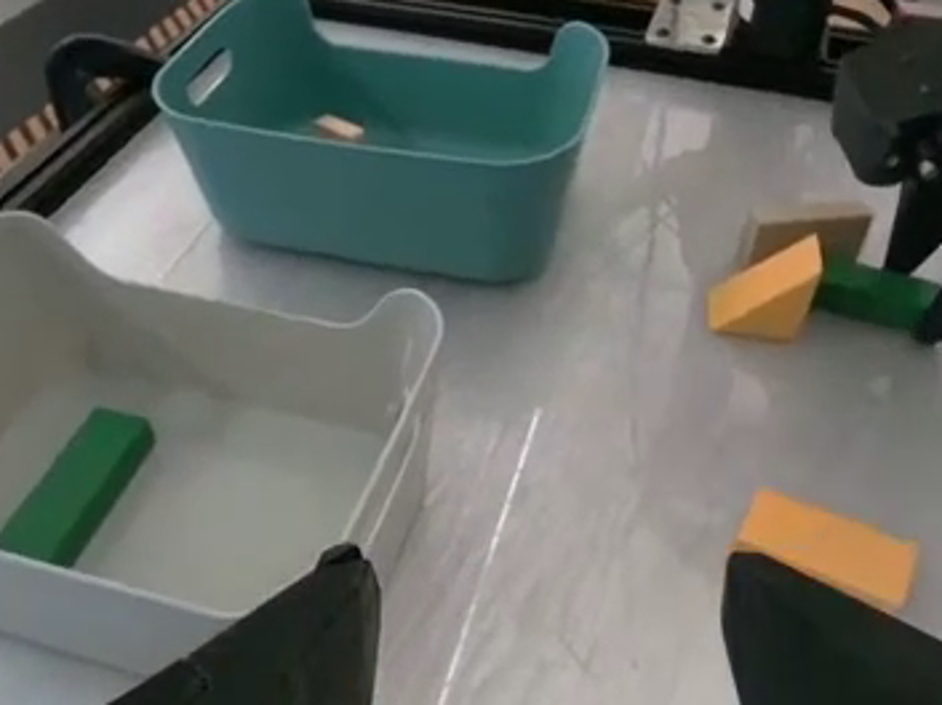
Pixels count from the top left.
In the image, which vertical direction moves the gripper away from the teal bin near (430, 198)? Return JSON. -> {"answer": "down"}
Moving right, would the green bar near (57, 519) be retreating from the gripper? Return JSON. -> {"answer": false}
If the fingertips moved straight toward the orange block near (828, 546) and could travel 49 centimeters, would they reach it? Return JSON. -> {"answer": true}
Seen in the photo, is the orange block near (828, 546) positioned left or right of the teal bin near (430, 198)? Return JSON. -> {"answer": "right"}
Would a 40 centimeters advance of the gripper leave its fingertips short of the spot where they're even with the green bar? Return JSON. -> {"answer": false}
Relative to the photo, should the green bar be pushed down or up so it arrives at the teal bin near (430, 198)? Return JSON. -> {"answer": "up"}
